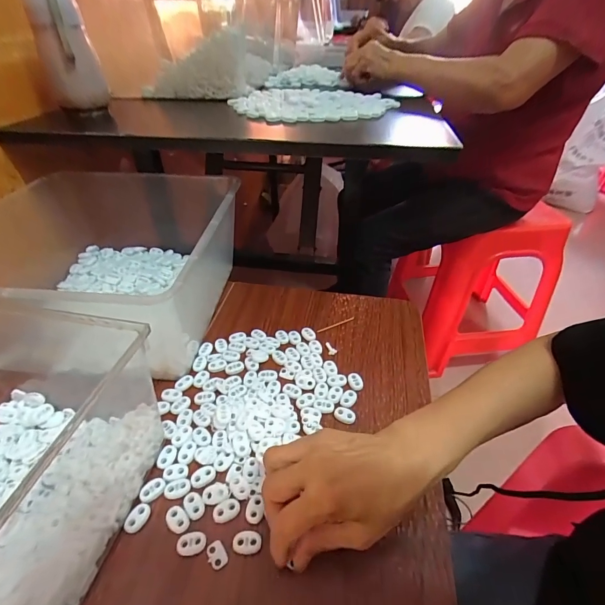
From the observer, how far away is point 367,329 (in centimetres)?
48.3

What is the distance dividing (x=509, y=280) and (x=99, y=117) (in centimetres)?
126.0

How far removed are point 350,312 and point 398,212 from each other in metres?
0.414

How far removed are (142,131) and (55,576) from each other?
66.7cm

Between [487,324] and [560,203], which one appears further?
[560,203]

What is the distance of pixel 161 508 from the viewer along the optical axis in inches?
12.08

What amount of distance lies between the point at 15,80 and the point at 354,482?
70.3cm

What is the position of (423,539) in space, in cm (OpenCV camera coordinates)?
(10.1, 19.7, 29.2)

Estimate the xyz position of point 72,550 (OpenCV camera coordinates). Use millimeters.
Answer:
(-167, 180, 254)

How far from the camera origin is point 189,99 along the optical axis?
0.623m

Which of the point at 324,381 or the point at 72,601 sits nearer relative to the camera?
the point at 72,601

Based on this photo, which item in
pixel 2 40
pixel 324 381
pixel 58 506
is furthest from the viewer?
pixel 2 40

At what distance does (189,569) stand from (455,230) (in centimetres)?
78.4

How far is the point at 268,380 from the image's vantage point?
0.406 meters

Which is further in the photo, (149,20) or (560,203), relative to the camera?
(560,203)

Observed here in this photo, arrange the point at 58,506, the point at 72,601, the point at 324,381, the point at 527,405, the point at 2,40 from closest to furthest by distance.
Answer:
the point at 72,601
the point at 58,506
the point at 527,405
the point at 324,381
the point at 2,40

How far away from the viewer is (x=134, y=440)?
13.43 inches

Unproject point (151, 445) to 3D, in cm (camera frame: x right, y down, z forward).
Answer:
(-14.7, 13.9, 34.2)

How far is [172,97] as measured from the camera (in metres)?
0.628

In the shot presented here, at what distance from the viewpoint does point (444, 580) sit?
272 millimetres

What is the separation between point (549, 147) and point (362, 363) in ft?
2.190

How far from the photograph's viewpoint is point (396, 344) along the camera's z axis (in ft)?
1.477

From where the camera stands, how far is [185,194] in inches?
22.36
